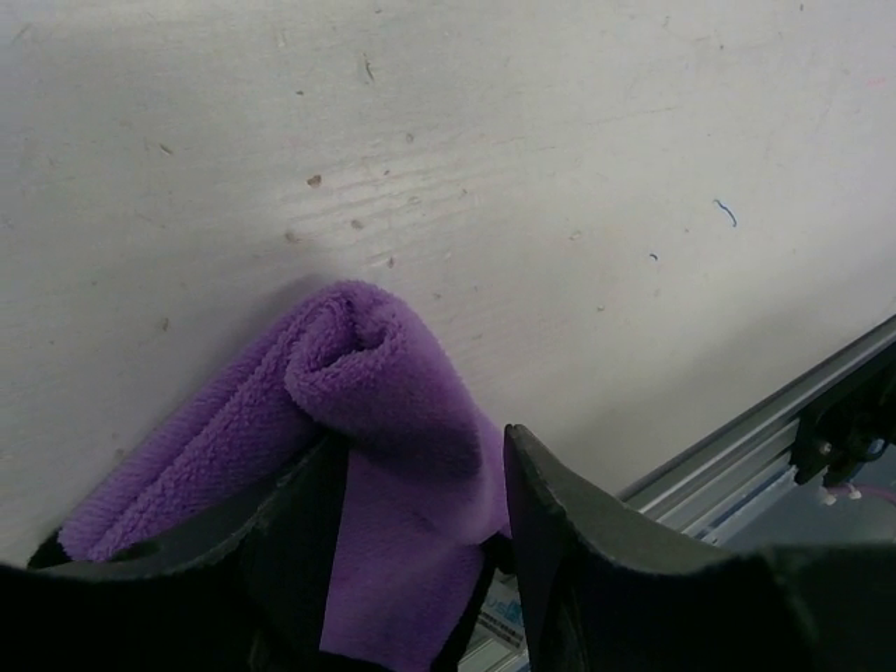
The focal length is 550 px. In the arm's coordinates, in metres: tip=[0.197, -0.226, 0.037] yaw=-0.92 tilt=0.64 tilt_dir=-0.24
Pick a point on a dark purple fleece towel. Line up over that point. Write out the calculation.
Dark purple fleece towel: pixel (353, 364)
Where the gripper would land: (427, 430)
Offset right in the image ≈ -0.021 m
Offset up in the image ≈ 0.027 m
Image right, in the arm's axes = (cos(yaw), sin(yaw)) = (cos(-0.92), sin(-0.92)) = (0.606, -0.796)
Image up, in the arm's axes = (-sin(yaw), cos(yaw)) = (0.796, 0.606)
Move = offset right × image right + offset up × image up = -0.021 × (0.606, -0.796) + 0.027 × (0.796, 0.606) = (0.009, 0.033) m
Target = tip + move = (0.197, -0.226) + (0.009, 0.033) = (0.206, -0.193) m
Distance to move = √(0.009² + 0.033²) = 0.034 m
Lined up to begin with (within 0.02 m)? 0.034 ≥ 0.02, so no
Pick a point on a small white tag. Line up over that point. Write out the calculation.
Small white tag: pixel (501, 612)
Where the gripper would land: (427, 430)
Offset right in the image ≈ 0.039 m
Offset up in the image ≈ -0.112 m
Image right, in the arm's axes = (cos(yaw), sin(yaw)) = (cos(-0.92), sin(-0.92)) = (0.606, -0.796)
Image up, in the arm's axes = (-sin(yaw), cos(yaw)) = (0.796, 0.606)
Move = offset right × image right + offset up × image up = 0.039 × (0.606, -0.796) + (-0.112) × (0.796, 0.606) = (-0.066, -0.099) m
Target = tip + move = (0.197, -0.226) + (-0.066, -0.099) = (0.131, -0.325) m
Distance to move = √((-0.066)² + (-0.099)²) = 0.119 m
Lined up to begin with (within 0.02 m)? 0.119 ≥ 0.02, so no
